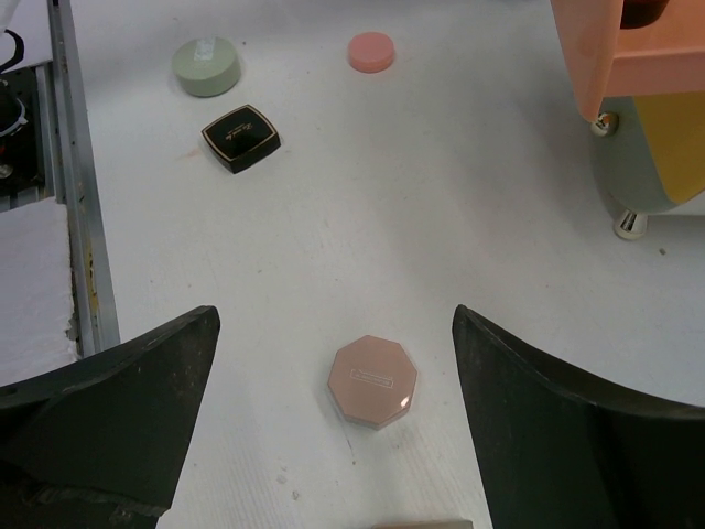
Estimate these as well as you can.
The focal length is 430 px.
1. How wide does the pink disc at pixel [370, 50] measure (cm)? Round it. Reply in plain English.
The physical width of the pink disc at pixel [370, 50] comes out to 5cm.
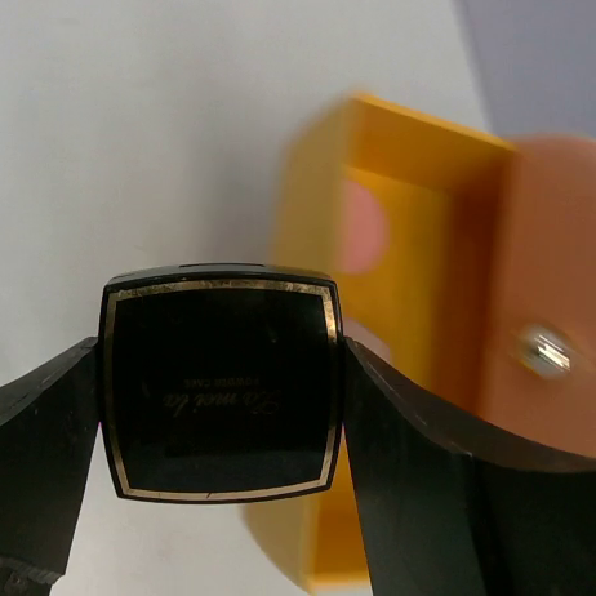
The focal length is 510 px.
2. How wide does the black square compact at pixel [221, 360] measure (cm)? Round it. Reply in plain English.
The physical width of the black square compact at pixel [221, 360] comes out to 7cm.
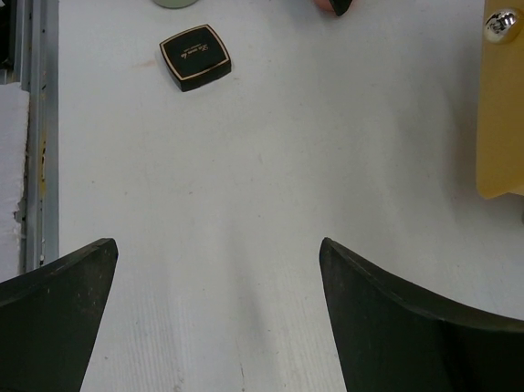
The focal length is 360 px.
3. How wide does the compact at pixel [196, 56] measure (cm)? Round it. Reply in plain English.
The physical width of the compact at pixel [196, 56] comes out to 7cm.
